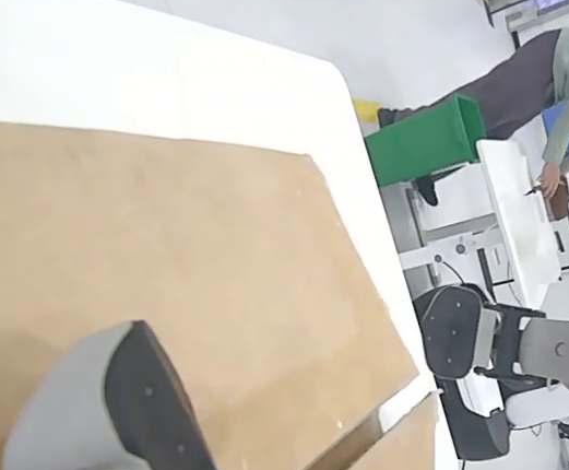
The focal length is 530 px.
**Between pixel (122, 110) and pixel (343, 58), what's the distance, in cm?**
Pixel (343, 58) lies at a distance from pixel (122, 110) of about 209.4 cm.

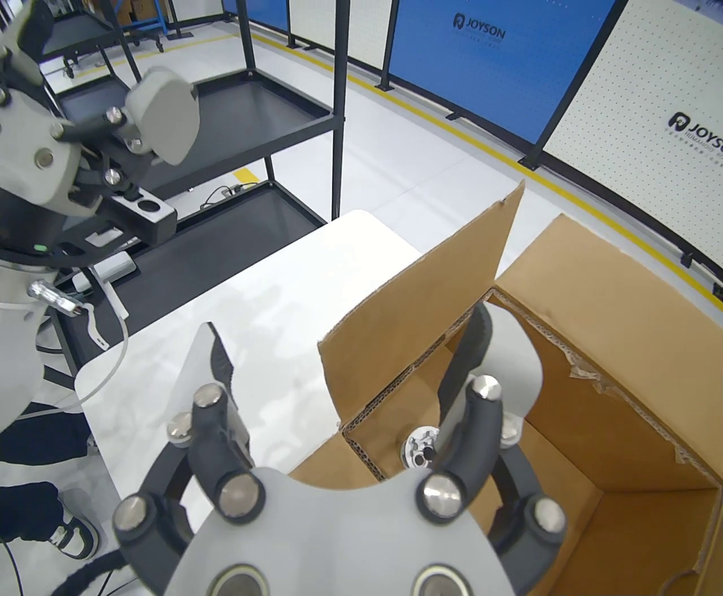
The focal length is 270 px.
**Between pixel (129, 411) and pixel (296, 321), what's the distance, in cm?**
Pixel (296, 321) lies at a distance from pixel (129, 411) of about 25.5 cm.

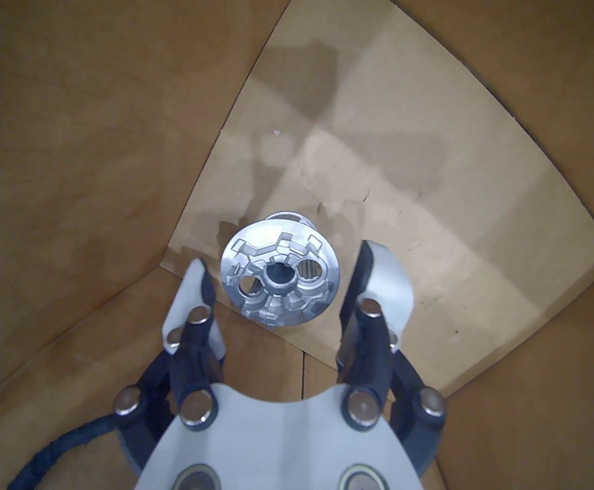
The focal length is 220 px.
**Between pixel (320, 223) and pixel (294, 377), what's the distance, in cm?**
Pixel (294, 377) lies at a distance from pixel (320, 223) of about 11.5 cm.

